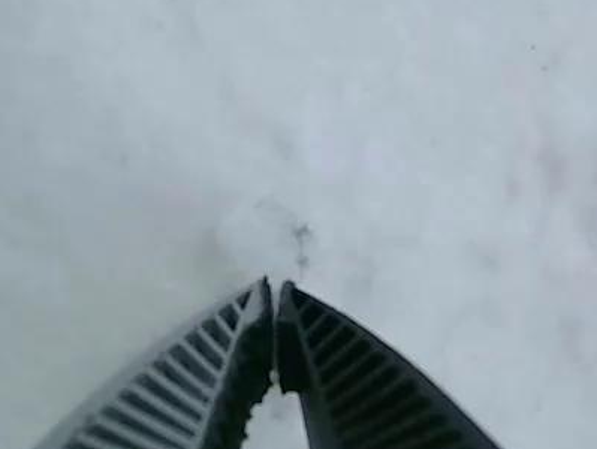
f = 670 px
Question: What's the depth of point (467, 395) in this frame (cm)? A rough figure will do.
Answer: In this image, the depth of point (467, 395) is roughly 13 cm.

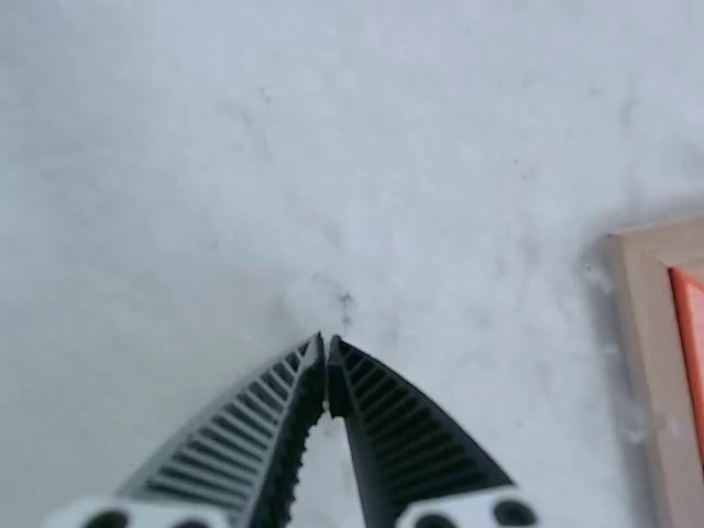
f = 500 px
Question: What's the depth of point (418, 59) in this frame (cm)? A rough figure will do.
Answer: In this image, the depth of point (418, 59) is roughly 12 cm.

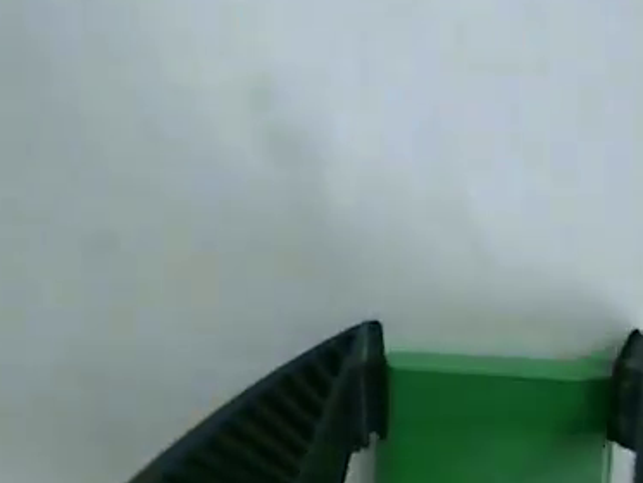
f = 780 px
Question: What's the depth of point (468, 399) in this frame (cm)? A rough figure will do.
Answer: In this image, the depth of point (468, 399) is roughly 12 cm.

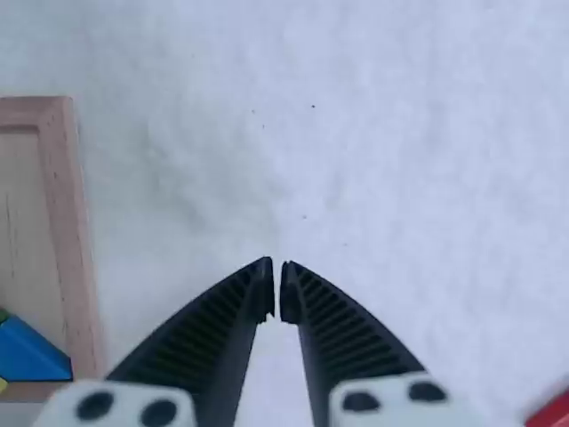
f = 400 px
Question: What's the depth of point (449, 157) in this frame (cm)? A rough figure will do.
Answer: In this image, the depth of point (449, 157) is roughly 15 cm.

